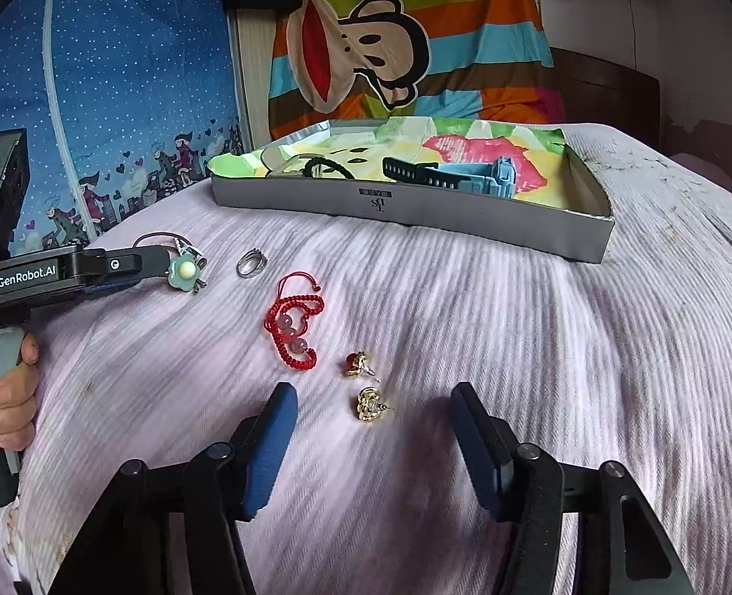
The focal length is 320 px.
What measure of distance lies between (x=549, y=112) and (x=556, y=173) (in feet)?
3.790

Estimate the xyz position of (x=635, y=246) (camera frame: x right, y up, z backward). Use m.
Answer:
(0.191, 0.038, -0.161)

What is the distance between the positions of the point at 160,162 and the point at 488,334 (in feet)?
3.357

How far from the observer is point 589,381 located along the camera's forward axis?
10.2 cm

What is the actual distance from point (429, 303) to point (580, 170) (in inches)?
9.76

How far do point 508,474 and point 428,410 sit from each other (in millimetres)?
54

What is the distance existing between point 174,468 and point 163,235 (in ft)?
0.715

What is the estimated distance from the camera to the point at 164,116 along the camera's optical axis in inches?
28.40

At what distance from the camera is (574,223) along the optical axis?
0.160 m

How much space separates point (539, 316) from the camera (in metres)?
0.135

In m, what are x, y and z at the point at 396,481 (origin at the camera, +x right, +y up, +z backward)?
(0.011, -0.064, -0.096)

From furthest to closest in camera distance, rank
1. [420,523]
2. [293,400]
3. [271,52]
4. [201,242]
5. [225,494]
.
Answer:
[271,52], [201,242], [293,400], [420,523], [225,494]

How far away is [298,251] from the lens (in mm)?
200

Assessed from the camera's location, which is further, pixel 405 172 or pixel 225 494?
pixel 405 172

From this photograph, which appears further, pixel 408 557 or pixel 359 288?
pixel 359 288

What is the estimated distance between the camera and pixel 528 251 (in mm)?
178

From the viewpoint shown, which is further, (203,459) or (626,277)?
(626,277)

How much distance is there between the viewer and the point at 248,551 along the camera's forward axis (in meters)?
0.073

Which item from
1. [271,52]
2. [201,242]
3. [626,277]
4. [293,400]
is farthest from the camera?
[271,52]

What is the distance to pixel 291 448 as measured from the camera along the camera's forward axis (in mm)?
107

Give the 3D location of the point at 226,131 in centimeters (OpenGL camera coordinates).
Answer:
(-52.6, 63.0, -98.9)

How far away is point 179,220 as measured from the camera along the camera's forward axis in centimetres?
24.9

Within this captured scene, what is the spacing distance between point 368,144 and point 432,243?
26.6 centimetres
